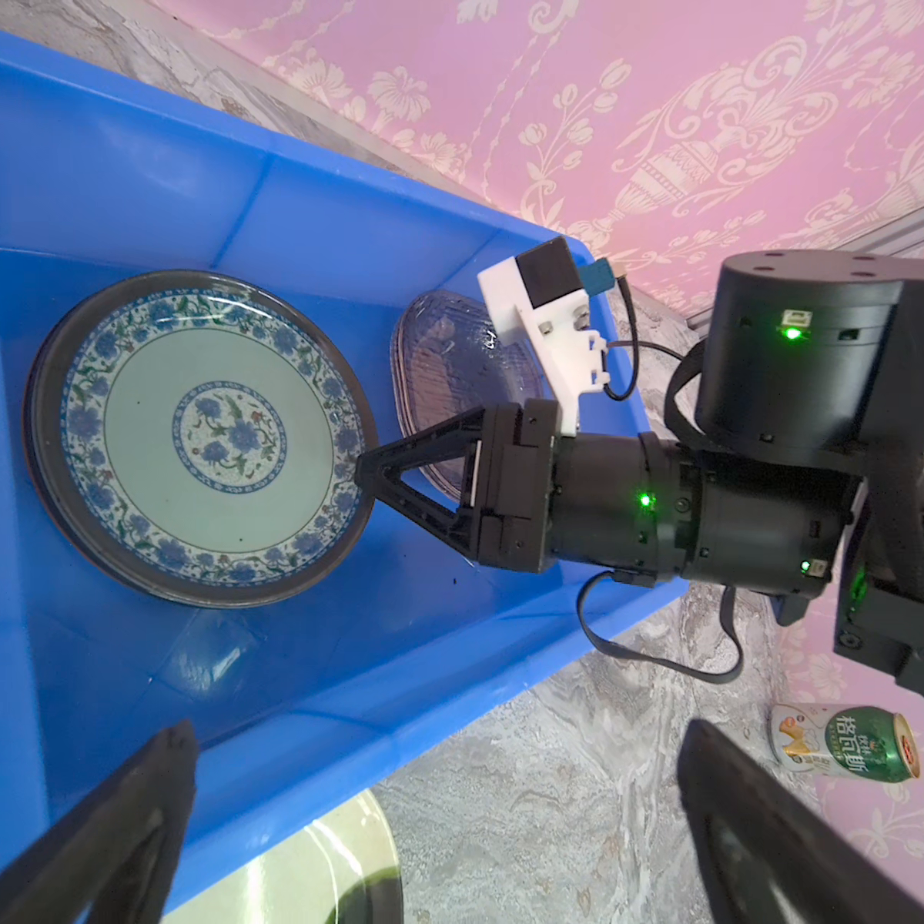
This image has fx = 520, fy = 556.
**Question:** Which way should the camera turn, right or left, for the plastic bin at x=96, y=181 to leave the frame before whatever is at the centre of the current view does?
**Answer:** right

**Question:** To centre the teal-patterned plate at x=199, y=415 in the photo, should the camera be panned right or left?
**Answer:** left

